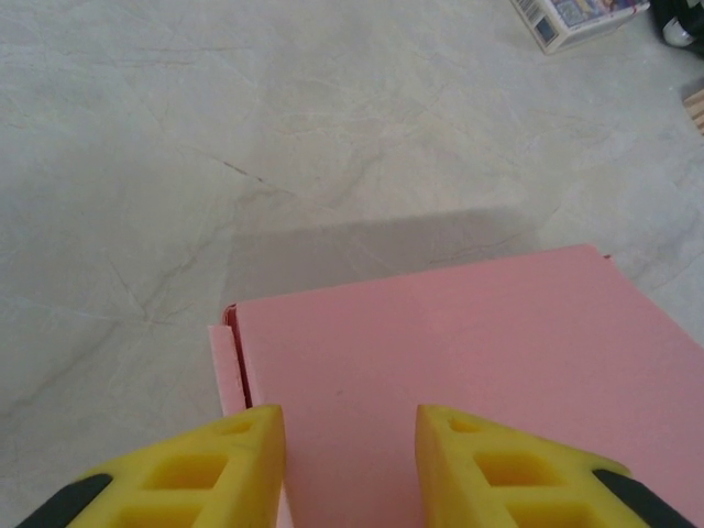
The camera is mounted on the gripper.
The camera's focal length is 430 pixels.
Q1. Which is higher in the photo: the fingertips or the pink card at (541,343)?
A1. The pink card at (541,343).

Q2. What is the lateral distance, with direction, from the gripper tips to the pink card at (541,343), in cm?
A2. 6.2 cm to the right.

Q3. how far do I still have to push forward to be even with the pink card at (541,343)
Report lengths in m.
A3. 0.044 m.

